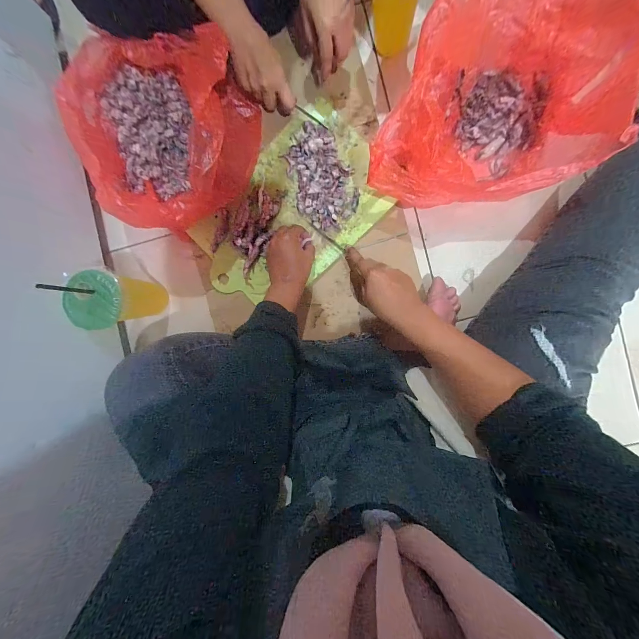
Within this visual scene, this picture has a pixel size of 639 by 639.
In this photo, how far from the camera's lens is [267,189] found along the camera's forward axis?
535 millimetres

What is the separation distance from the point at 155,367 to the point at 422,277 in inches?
18.02

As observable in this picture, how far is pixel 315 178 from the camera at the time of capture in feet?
1.719

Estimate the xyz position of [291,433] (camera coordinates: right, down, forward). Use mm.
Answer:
(-36, 146, 371)

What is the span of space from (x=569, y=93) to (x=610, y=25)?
0.075m

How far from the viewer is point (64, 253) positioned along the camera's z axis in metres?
0.457

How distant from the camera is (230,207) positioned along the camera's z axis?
20.91 inches

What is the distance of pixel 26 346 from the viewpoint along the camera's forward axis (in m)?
0.382

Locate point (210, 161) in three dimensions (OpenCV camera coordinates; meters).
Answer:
(-0.150, -0.217, 0.398)

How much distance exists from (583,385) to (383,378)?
258mm

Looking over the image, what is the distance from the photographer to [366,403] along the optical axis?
0.412 metres

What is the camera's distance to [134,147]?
1.582 ft

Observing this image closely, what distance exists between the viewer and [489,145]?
0.514m

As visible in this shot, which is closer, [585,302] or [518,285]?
[585,302]

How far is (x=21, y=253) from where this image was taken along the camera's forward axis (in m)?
0.389

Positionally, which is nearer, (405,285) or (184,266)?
(405,285)

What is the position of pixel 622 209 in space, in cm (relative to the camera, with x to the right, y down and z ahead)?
(44.4, -16.1, 42.4)

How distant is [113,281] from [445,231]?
58.7 cm

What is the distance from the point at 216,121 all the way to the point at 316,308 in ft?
1.050

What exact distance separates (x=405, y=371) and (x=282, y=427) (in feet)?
0.644

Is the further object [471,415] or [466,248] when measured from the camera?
[466,248]
